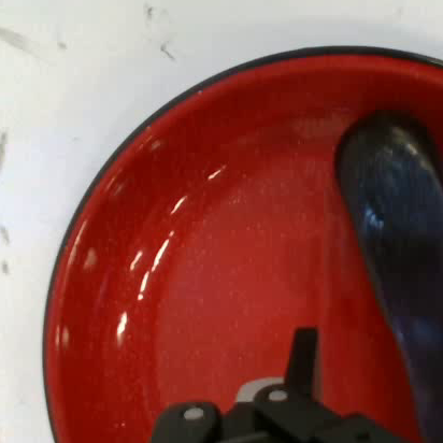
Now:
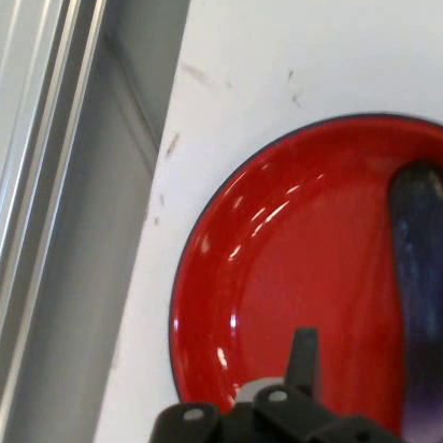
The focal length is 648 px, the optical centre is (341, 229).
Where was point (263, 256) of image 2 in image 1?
[171, 293]
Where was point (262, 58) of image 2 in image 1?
out of view
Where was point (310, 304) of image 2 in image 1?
[255, 351]
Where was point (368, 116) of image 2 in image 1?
[282, 58]
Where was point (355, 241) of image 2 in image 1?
[301, 247]
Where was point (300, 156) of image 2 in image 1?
[191, 138]
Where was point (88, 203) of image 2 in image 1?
out of view
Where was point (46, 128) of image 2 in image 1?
out of view
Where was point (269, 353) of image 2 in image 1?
hidden
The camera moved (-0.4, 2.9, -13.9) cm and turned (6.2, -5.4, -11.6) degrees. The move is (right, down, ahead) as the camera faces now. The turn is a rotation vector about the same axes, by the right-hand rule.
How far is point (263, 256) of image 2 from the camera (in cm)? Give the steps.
In image 1: (171, 293)
Lens distortion: small
With the camera's turn undone = (171, 293) rotated by (-6.2, 5.4, 11.6) degrees = (216, 333)
Parallax in y = 333 - 256 = 77 px
Pixels from centre = 333 - 229 = 104 px
Depth = (focal length × move down - pixels from centre × move ahead) / parallax = (648 × 2.9 - 104 × (-13.9)) / 77 = (1879.2 - (-1445.6)) / 77 = 3324.8 / 77 = 43.2 cm
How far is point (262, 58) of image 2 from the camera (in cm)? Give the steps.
In image 1: out of view, so can't triangulate
Depth ≈ 46.2 cm
